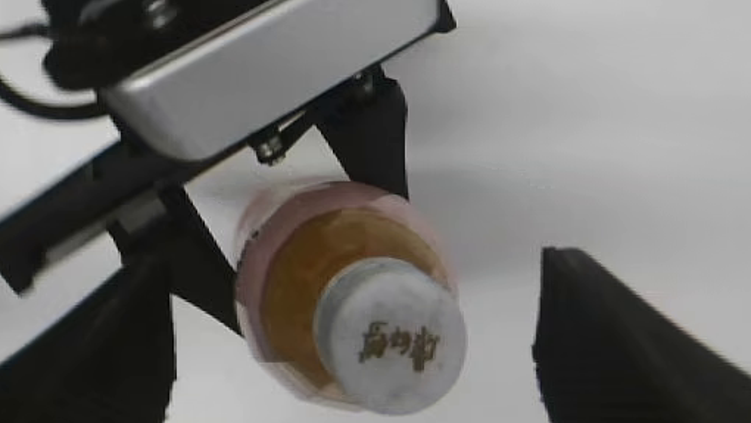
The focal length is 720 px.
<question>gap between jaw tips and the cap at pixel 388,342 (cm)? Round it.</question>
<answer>Distance is 3 centimeters.</answer>
